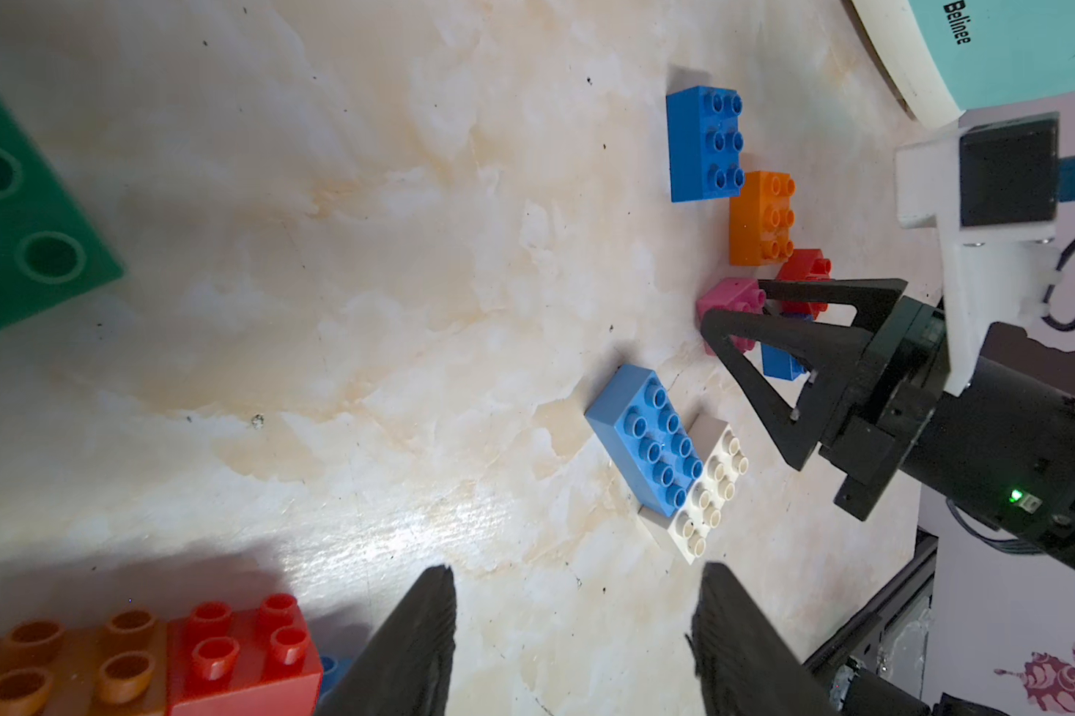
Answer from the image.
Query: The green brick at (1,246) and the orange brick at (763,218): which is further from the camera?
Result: the orange brick
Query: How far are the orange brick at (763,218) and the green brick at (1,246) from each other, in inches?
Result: around 10.9 in
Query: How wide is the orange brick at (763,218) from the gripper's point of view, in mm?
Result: around 36 mm
